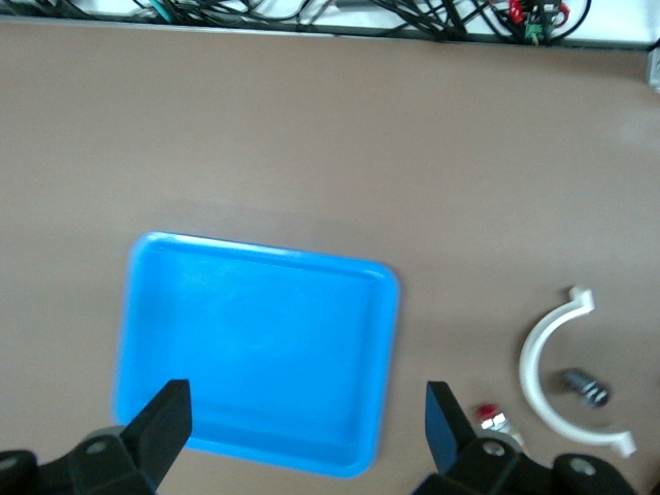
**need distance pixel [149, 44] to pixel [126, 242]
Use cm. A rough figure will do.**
Approximately 26 cm

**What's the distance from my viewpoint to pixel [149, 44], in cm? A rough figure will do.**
Approximately 52 cm

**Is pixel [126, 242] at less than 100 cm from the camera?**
Yep

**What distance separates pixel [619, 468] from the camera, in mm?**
Approximately 479 mm

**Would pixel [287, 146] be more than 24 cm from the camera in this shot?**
Yep

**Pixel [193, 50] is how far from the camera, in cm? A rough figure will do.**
Approximately 51 cm

